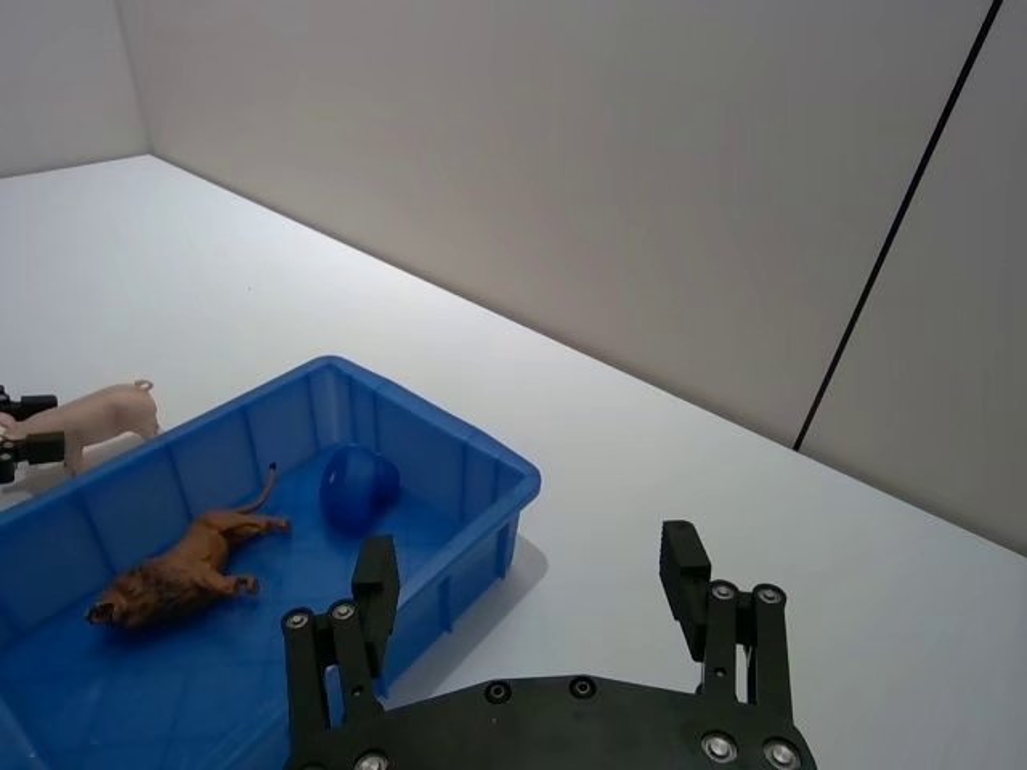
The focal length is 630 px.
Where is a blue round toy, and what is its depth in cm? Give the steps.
Pixel: (361, 480)
Opposite edges: (338, 529), (376, 454)
Span in pixels = sqrt((376 - 338)^2 + (529 - 454)^2) = 84 px
Physical span ≈ 4.9 cm
Depth = focal length * physical span / span in pixels = 630 * 4.9 / 84 = 36.8 cm
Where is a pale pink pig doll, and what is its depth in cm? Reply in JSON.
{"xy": [116, 409], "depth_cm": 39.4}
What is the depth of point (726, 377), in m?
0.513
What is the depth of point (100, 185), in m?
0.800
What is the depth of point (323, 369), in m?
0.405
